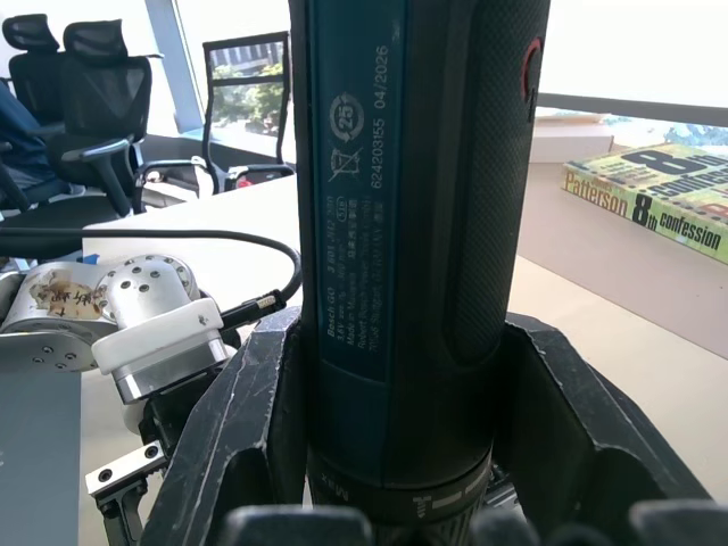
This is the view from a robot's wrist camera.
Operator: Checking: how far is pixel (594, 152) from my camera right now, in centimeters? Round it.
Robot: 66
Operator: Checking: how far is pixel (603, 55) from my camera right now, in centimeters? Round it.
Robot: 88
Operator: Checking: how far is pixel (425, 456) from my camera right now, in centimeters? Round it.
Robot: 7
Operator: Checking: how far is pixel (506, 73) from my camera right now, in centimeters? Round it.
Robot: 6
